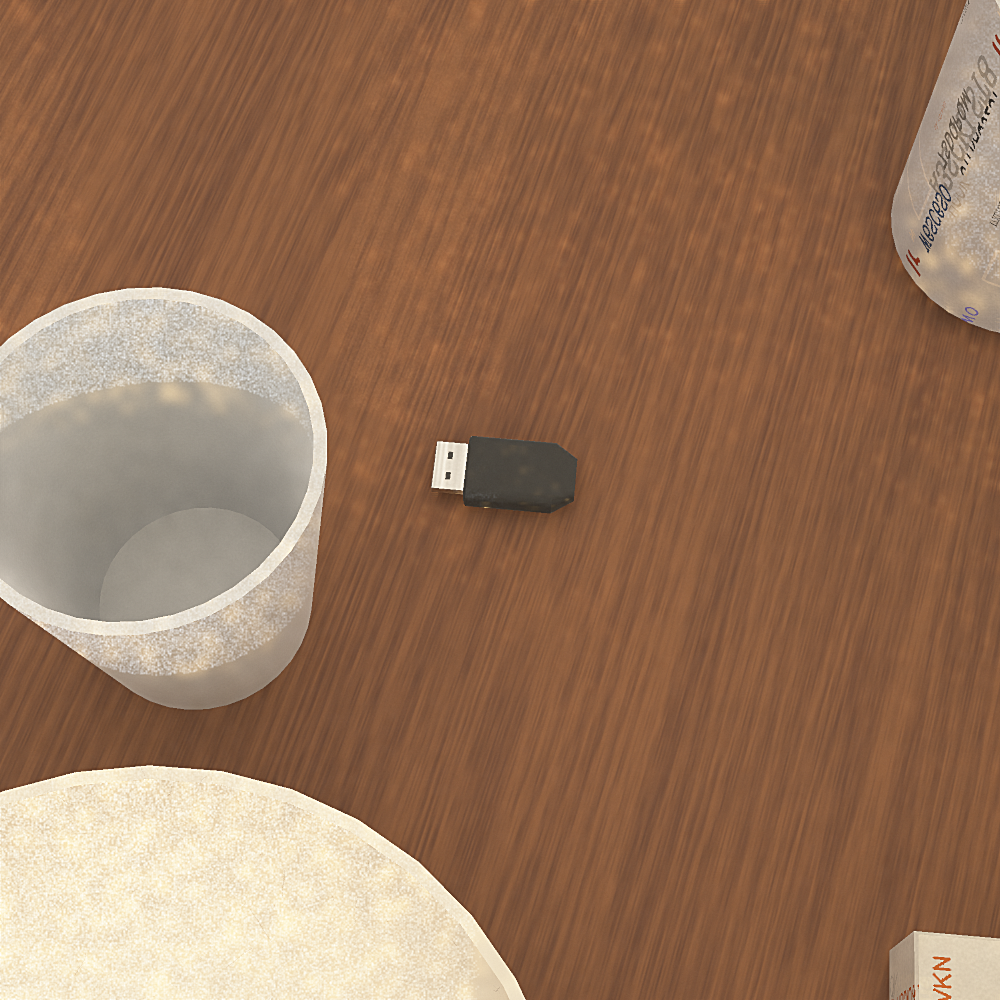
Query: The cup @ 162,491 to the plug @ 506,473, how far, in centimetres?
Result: ~9.2 centimeters
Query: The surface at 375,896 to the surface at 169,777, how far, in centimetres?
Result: ~5.4 centimeters
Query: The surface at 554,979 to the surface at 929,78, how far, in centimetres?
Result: ~29.5 centimeters
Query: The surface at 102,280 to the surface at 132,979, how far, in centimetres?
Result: ~20.1 centimeters
